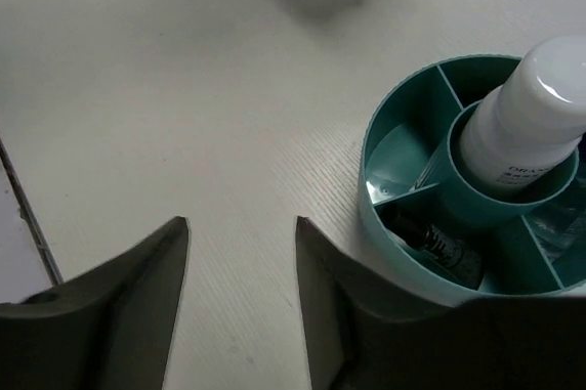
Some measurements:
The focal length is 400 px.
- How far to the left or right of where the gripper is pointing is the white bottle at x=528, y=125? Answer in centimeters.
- right: 11 cm
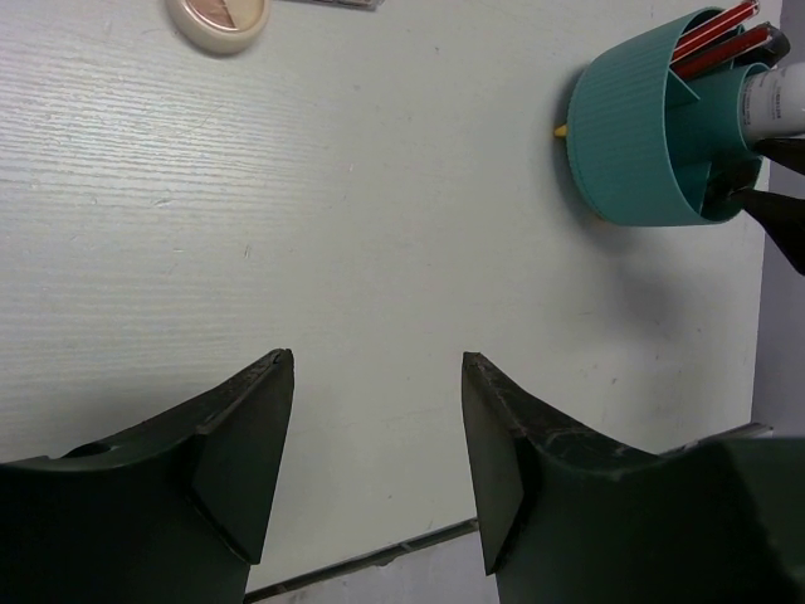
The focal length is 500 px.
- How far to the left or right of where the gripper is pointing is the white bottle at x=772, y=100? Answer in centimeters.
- right: 24 cm
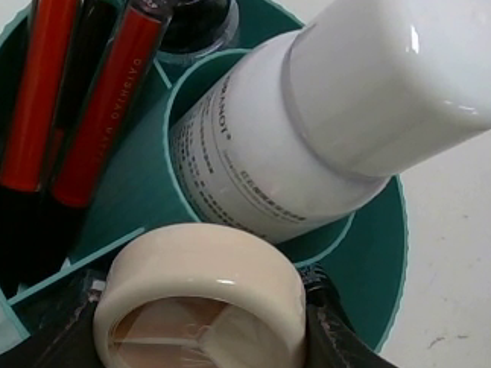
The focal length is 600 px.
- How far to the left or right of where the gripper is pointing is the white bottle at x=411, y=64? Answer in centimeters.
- right: 4 cm
